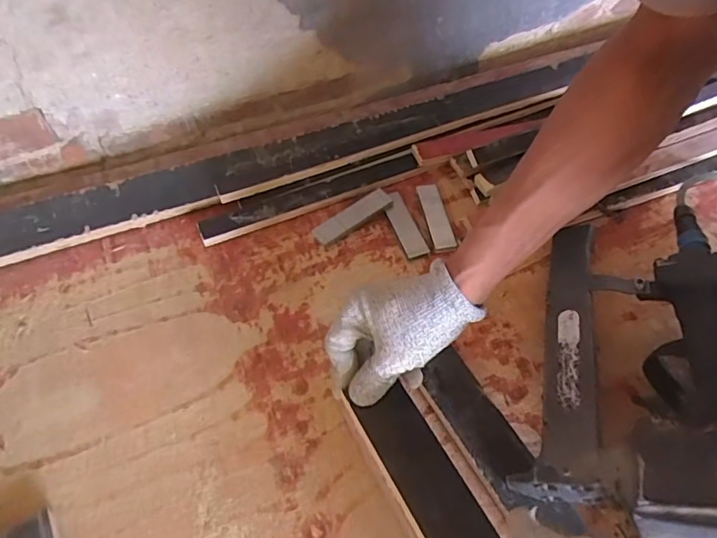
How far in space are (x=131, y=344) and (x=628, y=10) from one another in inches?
40.35

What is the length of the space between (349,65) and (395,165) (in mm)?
192

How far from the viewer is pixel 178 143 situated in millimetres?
711

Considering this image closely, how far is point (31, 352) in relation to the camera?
52.2 centimetres

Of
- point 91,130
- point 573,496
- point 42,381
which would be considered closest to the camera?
point 573,496

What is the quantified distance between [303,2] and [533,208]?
1.397 ft

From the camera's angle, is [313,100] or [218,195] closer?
[218,195]

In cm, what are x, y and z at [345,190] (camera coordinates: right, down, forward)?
(-1.4, -9.8, 63.1)

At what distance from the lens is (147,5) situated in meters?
0.547

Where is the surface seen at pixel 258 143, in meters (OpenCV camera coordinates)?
(-0.130, -0.167, 0.679)

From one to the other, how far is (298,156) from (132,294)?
254 mm

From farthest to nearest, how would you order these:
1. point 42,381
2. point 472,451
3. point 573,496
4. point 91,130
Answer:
1. point 91,130
2. point 42,381
3. point 472,451
4. point 573,496

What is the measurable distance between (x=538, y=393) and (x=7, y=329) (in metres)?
0.518

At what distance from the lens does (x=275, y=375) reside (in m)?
0.507

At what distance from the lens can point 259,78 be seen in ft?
2.256

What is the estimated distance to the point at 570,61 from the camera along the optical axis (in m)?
0.812

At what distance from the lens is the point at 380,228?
0.612 m

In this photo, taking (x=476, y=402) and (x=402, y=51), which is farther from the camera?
(x=402, y=51)

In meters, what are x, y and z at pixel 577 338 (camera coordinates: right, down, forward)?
(0.209, 0.065, 0.478)

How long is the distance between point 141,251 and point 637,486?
0.523 m

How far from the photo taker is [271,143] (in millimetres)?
685

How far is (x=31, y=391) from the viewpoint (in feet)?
1.639

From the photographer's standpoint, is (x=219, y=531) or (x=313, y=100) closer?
(x=219, y=531)
